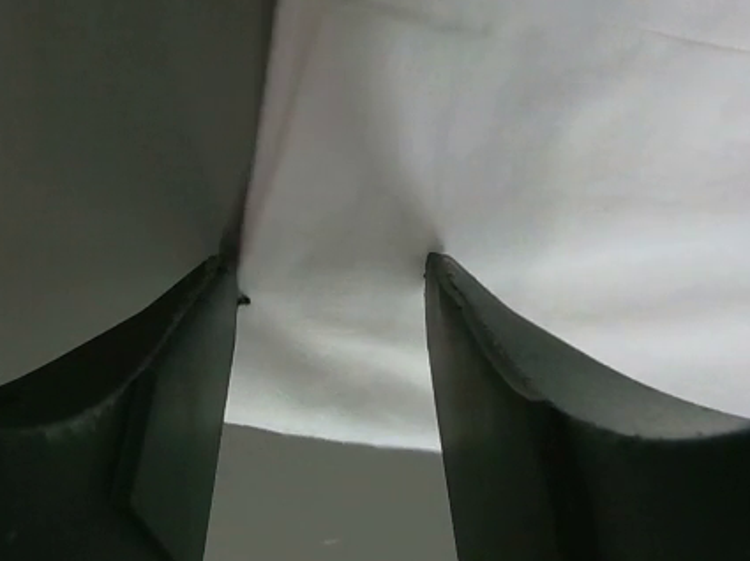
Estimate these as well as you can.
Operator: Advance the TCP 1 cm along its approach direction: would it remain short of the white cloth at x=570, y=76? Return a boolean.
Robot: true
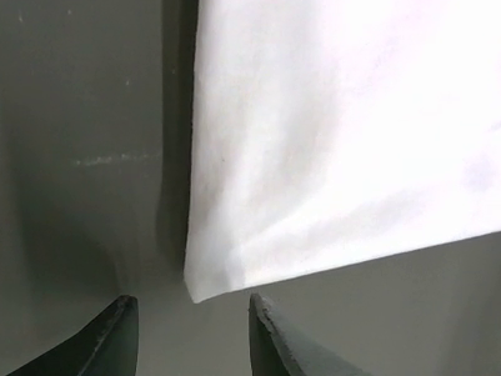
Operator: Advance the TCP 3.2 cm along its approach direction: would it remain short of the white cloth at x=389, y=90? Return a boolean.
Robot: true
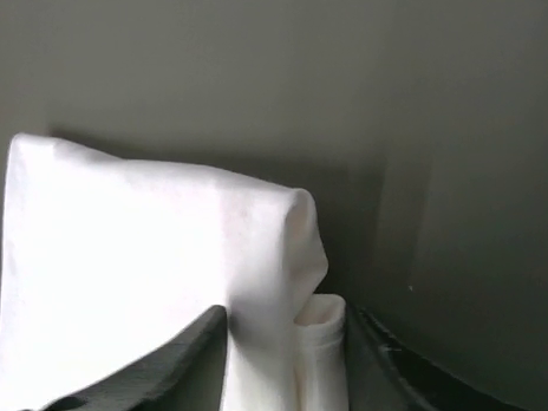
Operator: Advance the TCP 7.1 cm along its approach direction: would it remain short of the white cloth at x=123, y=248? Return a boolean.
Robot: false
